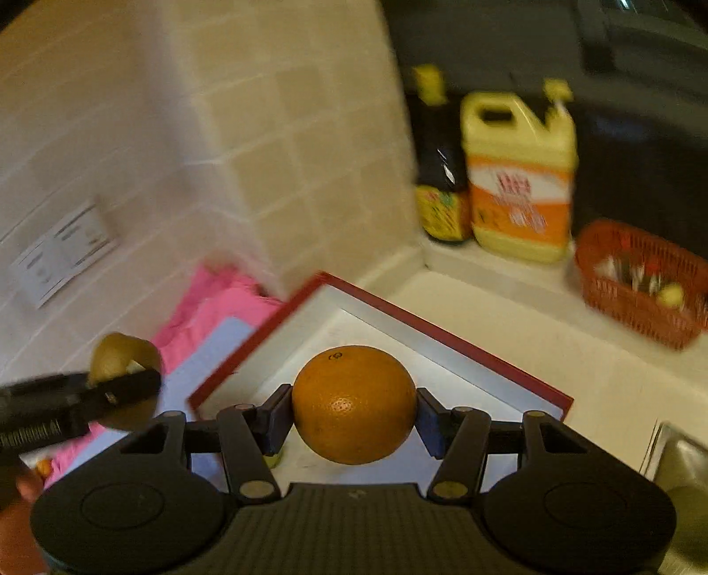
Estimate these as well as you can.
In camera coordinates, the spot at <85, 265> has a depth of 364 mm.
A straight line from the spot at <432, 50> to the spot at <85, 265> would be 588 mm long.
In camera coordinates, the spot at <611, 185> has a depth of 309 mm.
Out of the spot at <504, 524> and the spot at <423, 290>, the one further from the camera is the spot at <423, 290>.
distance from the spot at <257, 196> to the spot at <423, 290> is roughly 293 mm
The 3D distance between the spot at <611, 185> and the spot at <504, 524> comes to 451 mm.
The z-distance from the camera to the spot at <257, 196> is 334 mm.
